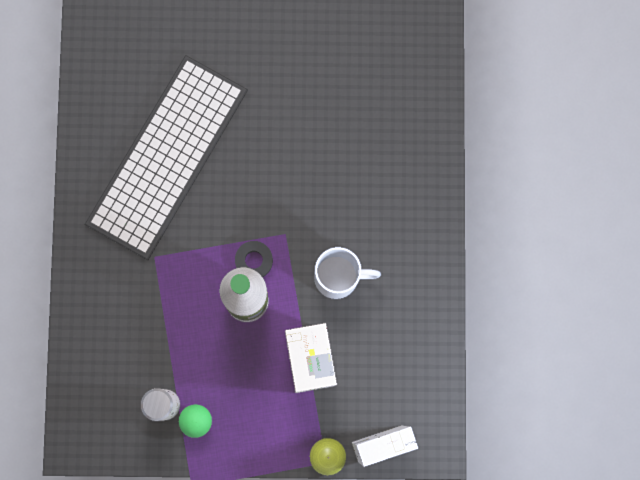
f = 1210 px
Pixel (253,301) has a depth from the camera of 1.94 metres.
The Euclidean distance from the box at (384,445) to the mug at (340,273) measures 0.34 metres.
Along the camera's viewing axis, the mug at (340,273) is 2.16 metres out.
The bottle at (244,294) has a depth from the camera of 1.89 metres.
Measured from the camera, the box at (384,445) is 1.97 metres away.
